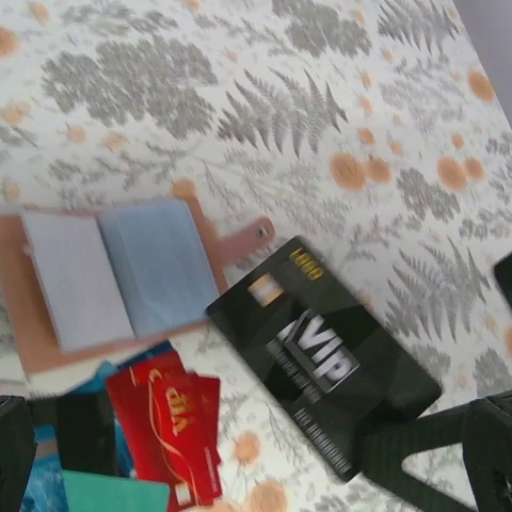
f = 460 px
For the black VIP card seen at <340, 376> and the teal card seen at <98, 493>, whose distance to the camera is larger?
teal card
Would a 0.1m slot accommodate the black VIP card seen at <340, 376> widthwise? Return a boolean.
true
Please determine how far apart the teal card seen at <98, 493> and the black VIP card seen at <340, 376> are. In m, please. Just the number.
0.189
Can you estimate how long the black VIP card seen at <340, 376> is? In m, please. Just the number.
0.079
